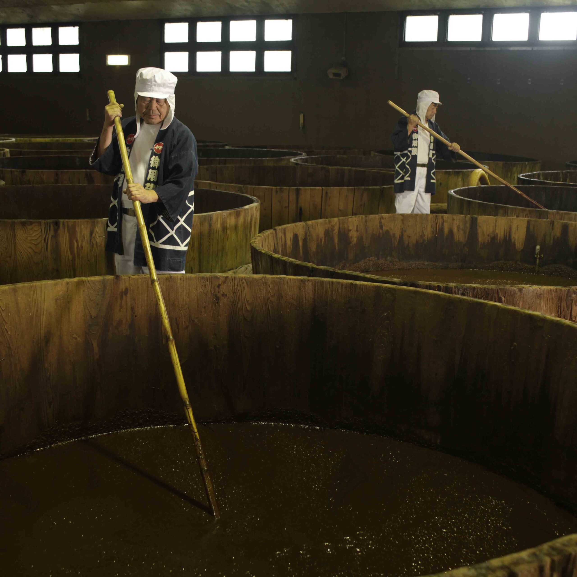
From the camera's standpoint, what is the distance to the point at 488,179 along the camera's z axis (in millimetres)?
7738

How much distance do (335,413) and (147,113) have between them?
1522 millimetres

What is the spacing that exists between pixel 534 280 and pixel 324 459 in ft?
8.15

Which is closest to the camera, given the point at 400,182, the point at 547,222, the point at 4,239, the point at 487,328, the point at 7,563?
the point at 7,563

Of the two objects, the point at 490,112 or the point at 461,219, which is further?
the point at 490,112

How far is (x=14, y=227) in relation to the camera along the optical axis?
10.6 feet

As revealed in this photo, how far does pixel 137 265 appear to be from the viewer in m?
3.07

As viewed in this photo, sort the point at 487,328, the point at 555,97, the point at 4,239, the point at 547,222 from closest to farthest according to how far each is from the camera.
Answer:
the point at 487,328 < the point at 4,239 < the point at 547,222 < the point at 555,97

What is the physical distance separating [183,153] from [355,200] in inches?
100

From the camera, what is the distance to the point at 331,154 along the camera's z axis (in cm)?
1127

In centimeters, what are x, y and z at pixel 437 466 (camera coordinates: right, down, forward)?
(51, 61, 233)

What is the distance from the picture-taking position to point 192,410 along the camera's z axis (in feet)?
8.04

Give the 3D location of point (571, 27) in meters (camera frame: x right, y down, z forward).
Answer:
(4.49, -4.14, 10.77)

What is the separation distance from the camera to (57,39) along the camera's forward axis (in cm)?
1578

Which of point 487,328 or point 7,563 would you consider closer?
point 7,563

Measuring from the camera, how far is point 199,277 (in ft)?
8.34

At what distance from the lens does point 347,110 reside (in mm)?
12938

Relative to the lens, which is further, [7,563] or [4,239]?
[4,239]

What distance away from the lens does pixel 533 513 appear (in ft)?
6.86

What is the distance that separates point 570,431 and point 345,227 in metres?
2.44

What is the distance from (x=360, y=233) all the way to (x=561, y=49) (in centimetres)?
825

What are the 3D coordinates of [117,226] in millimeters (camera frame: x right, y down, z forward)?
(-784, -286, 3115)

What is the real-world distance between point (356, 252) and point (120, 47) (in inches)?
482
